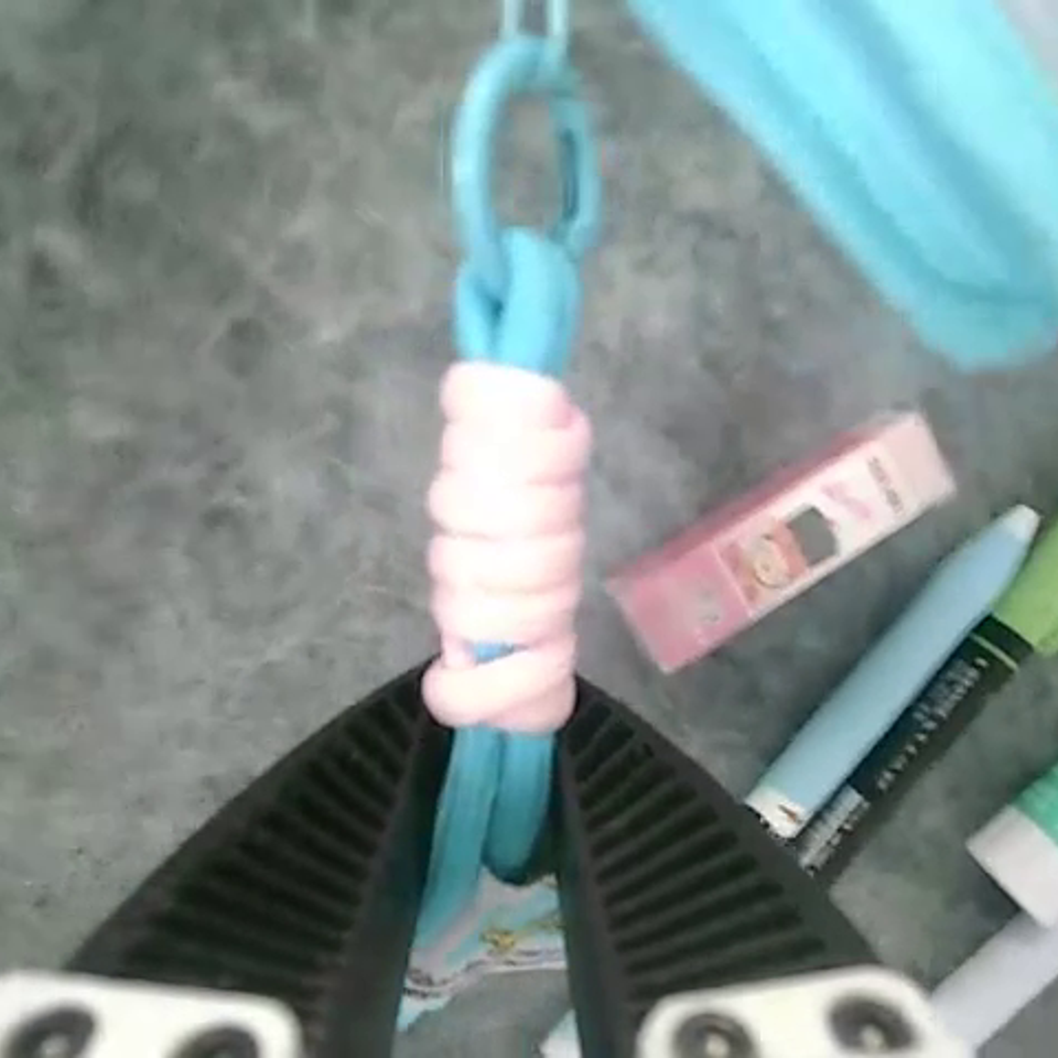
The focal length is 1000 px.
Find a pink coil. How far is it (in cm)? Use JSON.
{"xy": [508, 490], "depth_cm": 10.7}
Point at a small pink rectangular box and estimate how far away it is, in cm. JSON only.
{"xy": [757, 552], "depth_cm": 16.6}
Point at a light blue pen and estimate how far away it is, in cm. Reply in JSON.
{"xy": [977, 571], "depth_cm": 17.9}
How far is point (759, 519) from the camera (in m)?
0.17
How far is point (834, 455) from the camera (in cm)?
17.1
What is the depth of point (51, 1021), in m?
0.07
